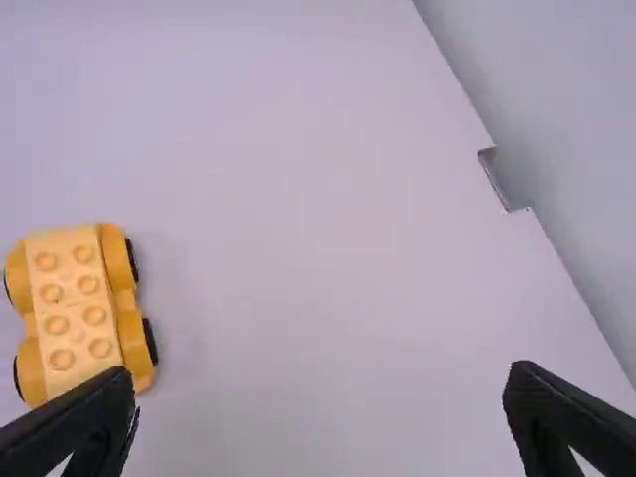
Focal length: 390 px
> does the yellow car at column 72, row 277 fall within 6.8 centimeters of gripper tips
No.
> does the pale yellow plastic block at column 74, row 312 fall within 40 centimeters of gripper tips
Yes.
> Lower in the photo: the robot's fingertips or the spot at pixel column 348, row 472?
The spot at pixel column 348, row 472.
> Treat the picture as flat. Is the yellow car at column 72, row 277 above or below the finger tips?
Above.
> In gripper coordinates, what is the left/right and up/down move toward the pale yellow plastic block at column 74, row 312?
12.0 centimeters left, 4.0 centimeters down.
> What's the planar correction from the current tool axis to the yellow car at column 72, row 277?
12.4 centimeters left, 2.6 centimeters down.
